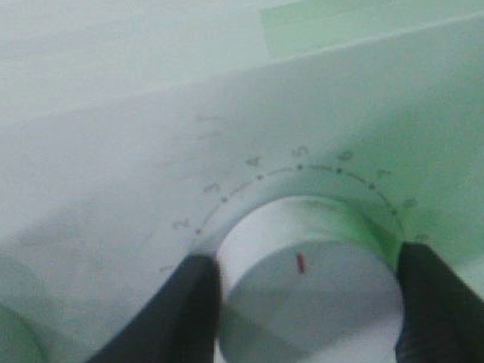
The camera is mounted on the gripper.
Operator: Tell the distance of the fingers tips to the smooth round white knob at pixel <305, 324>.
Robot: My estimate: 0.4 inches.
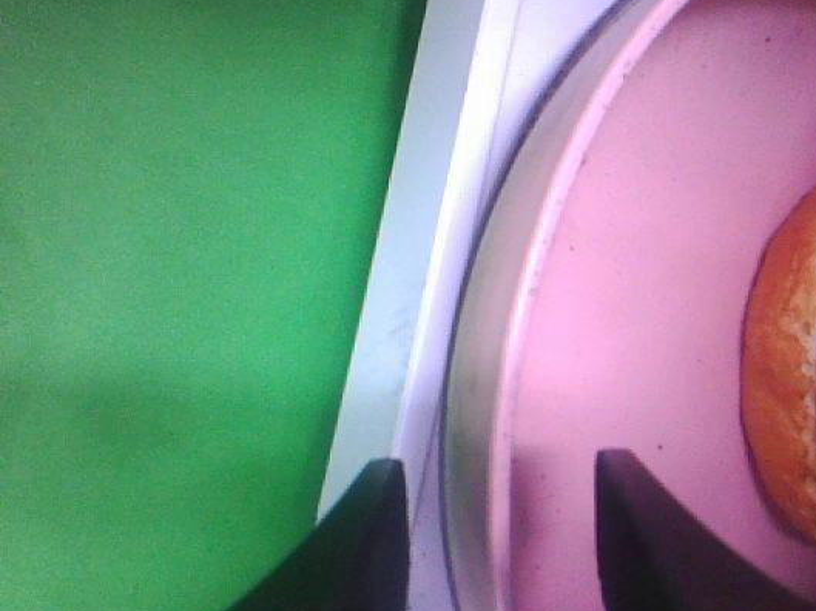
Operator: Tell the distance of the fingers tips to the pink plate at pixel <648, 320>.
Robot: My estimate: 3.3 inches.
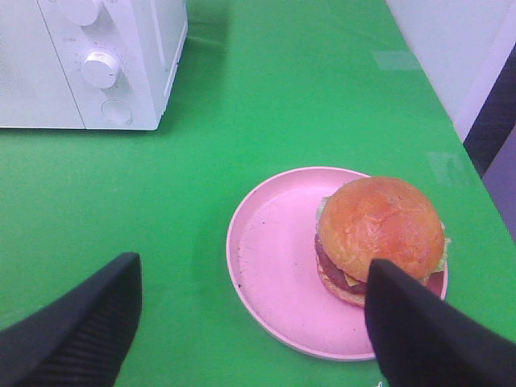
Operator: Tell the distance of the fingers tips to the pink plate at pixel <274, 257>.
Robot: My estimate: 11.4 inches.
